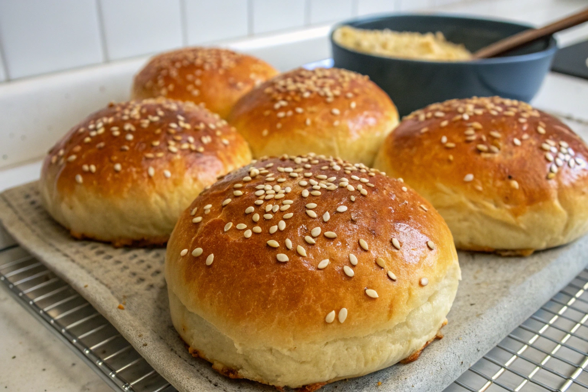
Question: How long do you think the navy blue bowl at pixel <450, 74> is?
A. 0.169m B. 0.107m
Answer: A

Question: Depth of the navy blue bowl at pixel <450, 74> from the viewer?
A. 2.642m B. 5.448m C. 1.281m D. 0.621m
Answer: D

